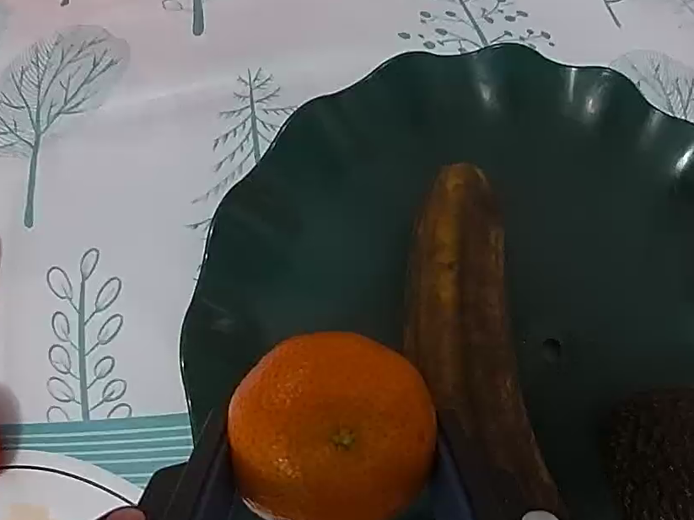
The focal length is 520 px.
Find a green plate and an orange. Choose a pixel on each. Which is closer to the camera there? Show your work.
Green plate: at (615, 195), depth ≈ 18.3 cm
Orange: at (335, 416), depth ≈ 9.6 cm
Depths: 9.6 < 18.3
Closer: orange
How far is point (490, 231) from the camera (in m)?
0.156
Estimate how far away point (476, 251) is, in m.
0.152
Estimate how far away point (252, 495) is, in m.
0.098
